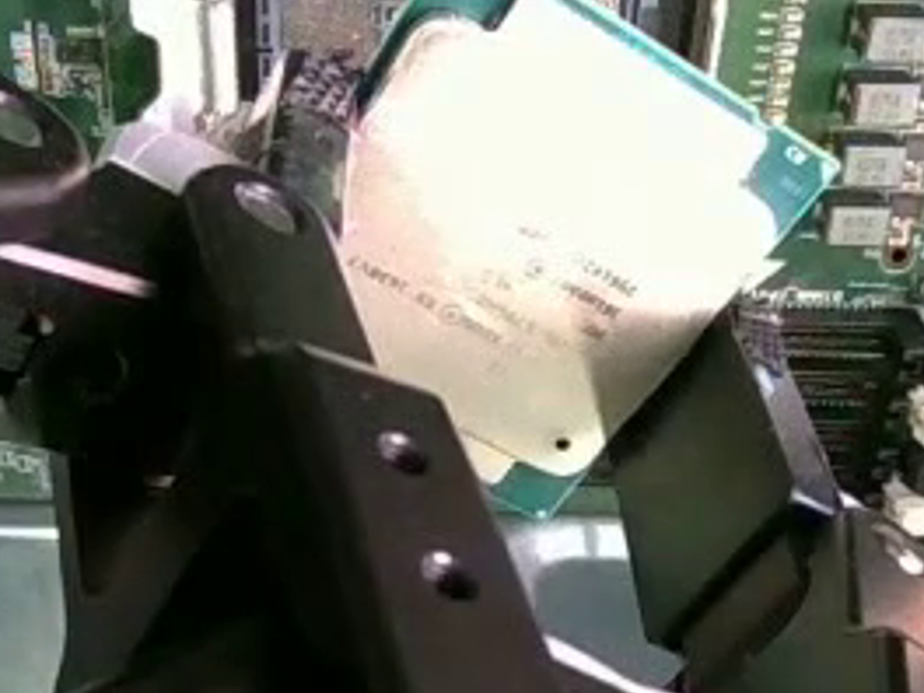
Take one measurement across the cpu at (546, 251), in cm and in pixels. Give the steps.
True size: about 4.5 cm
Endpoints: (350, 122), (689, 346)
Size in pixels = sqrt((689 - 350)^2 + (346 - 122)^2) = 406 px
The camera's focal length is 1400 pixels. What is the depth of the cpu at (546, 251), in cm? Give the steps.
Distance from the camera = focal length * true size / size in pixels = 1400 * 4.5 / 406 = 15.5 cm
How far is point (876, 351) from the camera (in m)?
0.25
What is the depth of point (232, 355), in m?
0.10
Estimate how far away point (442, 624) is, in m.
0.08
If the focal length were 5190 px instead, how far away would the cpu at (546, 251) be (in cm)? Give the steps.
Distance from the camera = focal length * true size / size in pixels = 5190 * 4.5 / 406 = 57.5 cm
